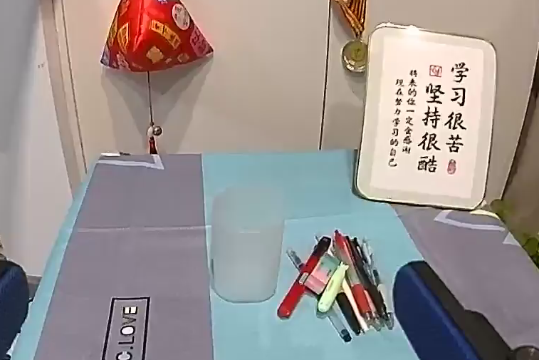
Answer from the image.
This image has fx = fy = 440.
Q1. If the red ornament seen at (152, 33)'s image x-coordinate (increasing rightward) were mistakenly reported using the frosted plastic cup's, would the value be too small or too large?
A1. Too large.

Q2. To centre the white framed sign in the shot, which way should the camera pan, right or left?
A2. Right.

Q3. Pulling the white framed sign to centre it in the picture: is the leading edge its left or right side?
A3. Left.

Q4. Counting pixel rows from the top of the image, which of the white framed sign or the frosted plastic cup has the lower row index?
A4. The white framed sign.

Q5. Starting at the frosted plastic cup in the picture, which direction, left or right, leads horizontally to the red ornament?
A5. Left.

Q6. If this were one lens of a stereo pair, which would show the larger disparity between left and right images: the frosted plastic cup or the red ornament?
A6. The frosted plastic cup.

